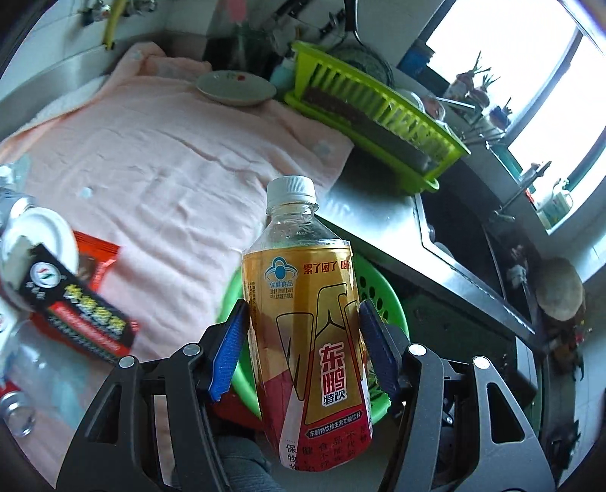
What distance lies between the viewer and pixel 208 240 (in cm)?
22.4

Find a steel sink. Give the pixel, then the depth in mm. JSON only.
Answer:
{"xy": [455, 227], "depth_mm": 550}

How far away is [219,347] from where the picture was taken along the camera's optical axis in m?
0.079

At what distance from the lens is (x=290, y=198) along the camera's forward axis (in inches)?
5.10

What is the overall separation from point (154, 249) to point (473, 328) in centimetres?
65.3

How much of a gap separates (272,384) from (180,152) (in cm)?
30.7

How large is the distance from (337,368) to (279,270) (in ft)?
0.168

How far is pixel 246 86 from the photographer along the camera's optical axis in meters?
0.445

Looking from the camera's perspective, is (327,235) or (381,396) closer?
(327,235)

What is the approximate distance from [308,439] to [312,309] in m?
0.063

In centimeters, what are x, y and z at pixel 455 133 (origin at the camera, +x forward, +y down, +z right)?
(57.7, -35.9, 48.7)

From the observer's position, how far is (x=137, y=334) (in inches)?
5.76

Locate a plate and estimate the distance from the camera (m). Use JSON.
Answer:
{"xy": [235, 87], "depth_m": 0.429}

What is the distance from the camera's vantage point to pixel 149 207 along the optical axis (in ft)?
0.694

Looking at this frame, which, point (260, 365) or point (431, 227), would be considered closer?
point (260, 365)

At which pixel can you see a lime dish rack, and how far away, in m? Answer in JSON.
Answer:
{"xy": [371, 110], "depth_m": 0.380}

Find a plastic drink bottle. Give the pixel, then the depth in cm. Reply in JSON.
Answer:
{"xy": [303, 303], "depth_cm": 9.8}

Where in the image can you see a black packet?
(87, 314)

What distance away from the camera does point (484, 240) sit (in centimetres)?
64.0

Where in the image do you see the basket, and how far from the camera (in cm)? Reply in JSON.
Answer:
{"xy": [383, 303], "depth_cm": 35.1}

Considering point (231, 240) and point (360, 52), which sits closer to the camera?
point (231, 240)

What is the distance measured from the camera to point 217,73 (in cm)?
41.7

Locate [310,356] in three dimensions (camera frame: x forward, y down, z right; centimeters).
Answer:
(9.1, 4.7, 0.2)
